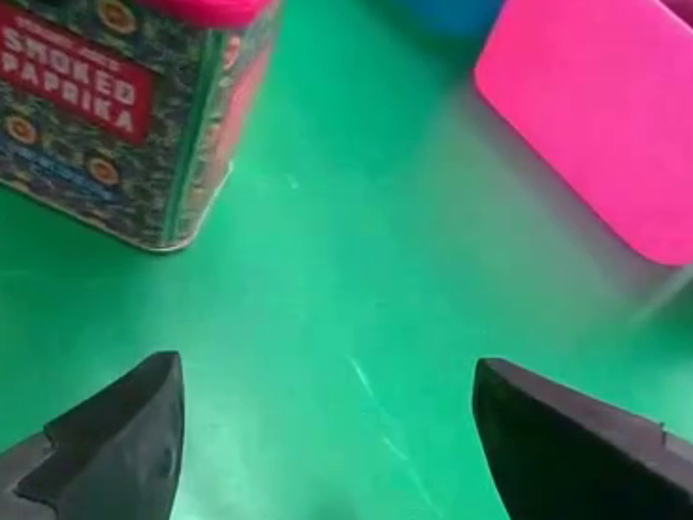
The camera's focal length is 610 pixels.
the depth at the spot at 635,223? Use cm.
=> Approximately 23.1 cm.
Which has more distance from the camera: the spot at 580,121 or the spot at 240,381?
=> The spot at 580,121 is the farther one.
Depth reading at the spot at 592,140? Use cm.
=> About 22.8 cm.
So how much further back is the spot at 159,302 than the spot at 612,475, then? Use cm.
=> That's about 8.4 cm.
